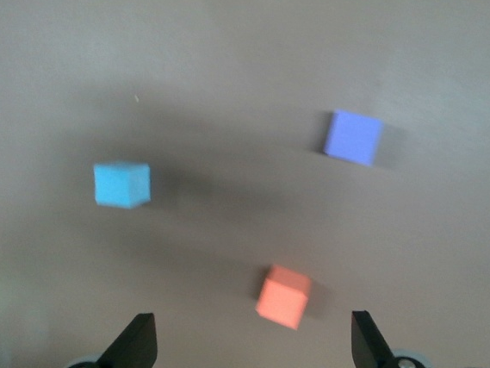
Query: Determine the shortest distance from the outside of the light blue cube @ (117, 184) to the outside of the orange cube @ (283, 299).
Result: 9.2 inches
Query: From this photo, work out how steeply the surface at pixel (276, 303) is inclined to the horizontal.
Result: 2 deg
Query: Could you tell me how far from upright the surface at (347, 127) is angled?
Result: 87 deg
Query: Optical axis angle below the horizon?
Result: 70 deg
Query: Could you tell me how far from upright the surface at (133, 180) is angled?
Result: 3 deg
